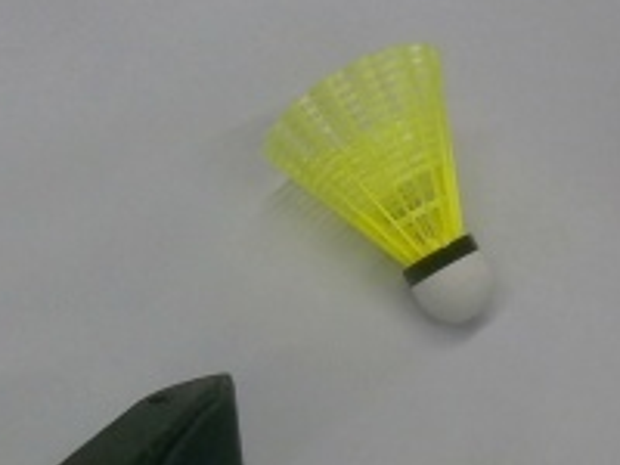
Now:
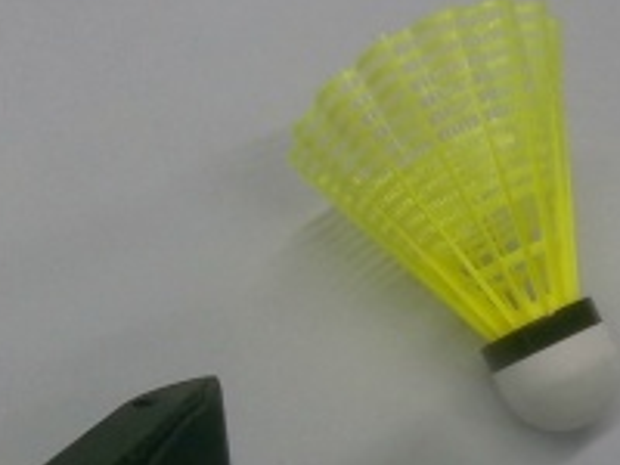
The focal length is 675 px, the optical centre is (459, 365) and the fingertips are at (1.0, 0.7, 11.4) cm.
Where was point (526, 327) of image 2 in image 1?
[430, 255]
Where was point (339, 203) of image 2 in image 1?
[299, 179]
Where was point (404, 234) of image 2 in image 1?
[346, 199]
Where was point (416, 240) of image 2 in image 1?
[355, 203]
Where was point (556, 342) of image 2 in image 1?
[449, 264]
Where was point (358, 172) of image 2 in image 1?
[313, 160]
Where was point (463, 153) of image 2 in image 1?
[381, 146]
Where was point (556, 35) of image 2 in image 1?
[437, 64]
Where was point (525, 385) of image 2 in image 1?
[431, 294]
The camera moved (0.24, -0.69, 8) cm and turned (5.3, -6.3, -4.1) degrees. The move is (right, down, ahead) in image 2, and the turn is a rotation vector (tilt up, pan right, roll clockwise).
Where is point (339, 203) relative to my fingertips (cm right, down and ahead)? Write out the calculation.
Same point in image 1: (299, 179)
Lens distortion: small
Without the rotation = (299, 179) rotated by (-5.3, 6.3, 4.1) degrees = (389, 240)
Disparity in x = 389 − 339 = 50 px
Pixels from centre = 389 − 459 = -70 px
Depth = (focal length × move right − pixels from centre × move ahead) ÷ disparity = (675 × 0.24 − (-70) × 8) ÷ 50 = (162 − (-560)) ÷ 50 = 722 ÷ 50 = 14.4 cm
Right of the camera = (x − centre x) × depth ÷ focal length = (339 − 459) × 14.4 ÷ 675 = -2.6 cm
Down from the camera = (y − centre y) × depth ÷ focal length = (203 − 365) × 14.4 ÷ 675 = -3.5 cm
From the fingertips = (right, down, depth) − fingertips = (-2.6, -3.5, 14.4) − (1.0, 0.7, 11.4) = (-3.6, -4.2, 3.0) cm
Would the fingertips close on that exact spot? no
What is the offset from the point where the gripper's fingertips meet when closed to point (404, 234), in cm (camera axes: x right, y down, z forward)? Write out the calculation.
Same point in image 1: (346, 199)
Lens distortion: small
Without the rotation = (346, 199) rotated by (-5.3, 6.3, 4.1) degrees = (432, 261)
Disparity in x = 432 − 404 = 28 px
Pixels from centre = 432 − 459 = -27 px
Depth = (focal length × move right − pixels from centre × move ahead) ÷ disparity = (675 × 0.24 − (-27) × 8) ÷ 28 = (162 − (-216)) ÷ 28 = 378 ÷ 28 = 13.5 cm
Right of the camera = (x − centre x) × depth ÷ focal length = (404 − 459) × 13.5 ÷ 675 = -1.1 cm
Down from the camera = (y − centre y) × depth ÷ focal length = (234 − 365) × 13.5 ÷ 675 = -2.6 cm
From the fingertips = (right, down, depth) − fingertips = (-1.1, -2.6, 13.5) − (1.0, 0.7, 11.4) = (-2.1, -3.3, 2.1) cm
Would the fingertips close on that exact spot? no
